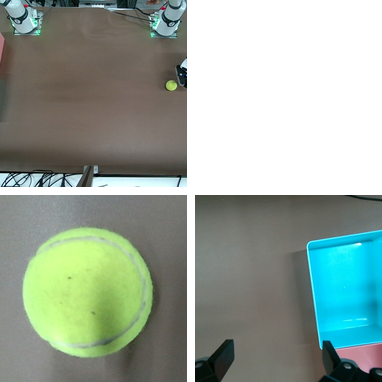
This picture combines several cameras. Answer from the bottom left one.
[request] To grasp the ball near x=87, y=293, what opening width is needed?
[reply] 64 millimetres or so.
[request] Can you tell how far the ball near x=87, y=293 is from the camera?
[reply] The camera is 110 millimetres from the ball near x=87, y=293.
